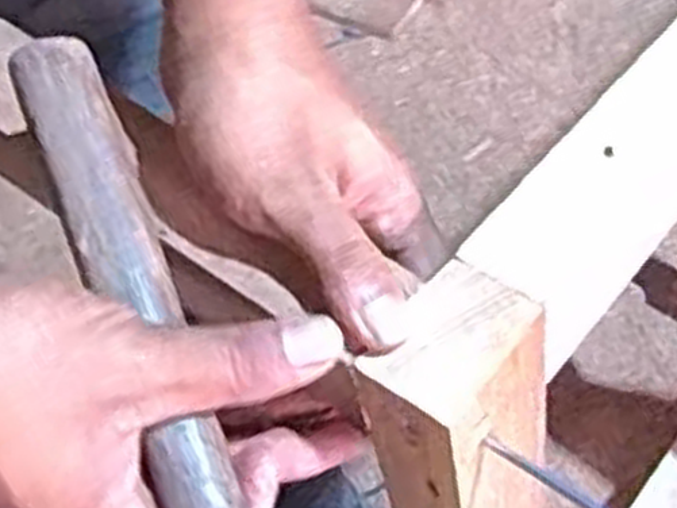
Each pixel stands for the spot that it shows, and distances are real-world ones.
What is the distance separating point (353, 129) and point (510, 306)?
0.272 ft

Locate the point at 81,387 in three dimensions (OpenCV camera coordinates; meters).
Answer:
(-0.070, 0.037, 0.330)

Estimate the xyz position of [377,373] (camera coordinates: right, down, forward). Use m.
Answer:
(0.014, 0.039, 0.354)

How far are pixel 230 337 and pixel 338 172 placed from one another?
68mm

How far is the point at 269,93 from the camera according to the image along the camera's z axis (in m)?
0.37

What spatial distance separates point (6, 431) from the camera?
325 mm

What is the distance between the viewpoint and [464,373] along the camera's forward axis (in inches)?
13.76

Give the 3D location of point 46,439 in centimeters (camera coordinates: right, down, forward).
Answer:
(-7.9, 5.2, 32.9)

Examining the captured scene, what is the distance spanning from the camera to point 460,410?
0.34 meters

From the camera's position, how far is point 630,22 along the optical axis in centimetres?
153.4

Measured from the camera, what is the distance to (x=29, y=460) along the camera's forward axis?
0.33m

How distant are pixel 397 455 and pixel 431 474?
0.68 inches

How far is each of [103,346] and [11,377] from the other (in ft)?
0.08

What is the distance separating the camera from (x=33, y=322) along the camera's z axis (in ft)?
1.08

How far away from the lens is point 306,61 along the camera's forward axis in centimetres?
38.0

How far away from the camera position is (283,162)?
0.37 metres
